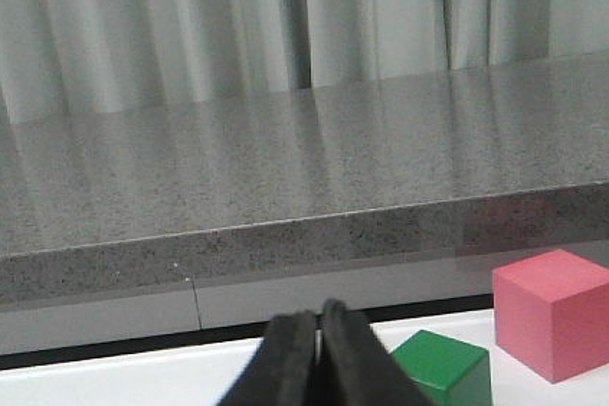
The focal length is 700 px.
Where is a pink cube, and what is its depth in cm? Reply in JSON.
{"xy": [560, 303], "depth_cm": 44.7}
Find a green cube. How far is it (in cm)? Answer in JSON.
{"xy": [448, 367], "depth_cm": 40.7}
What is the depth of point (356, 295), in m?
0.57
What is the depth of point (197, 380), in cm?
52.0
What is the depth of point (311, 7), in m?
1.11
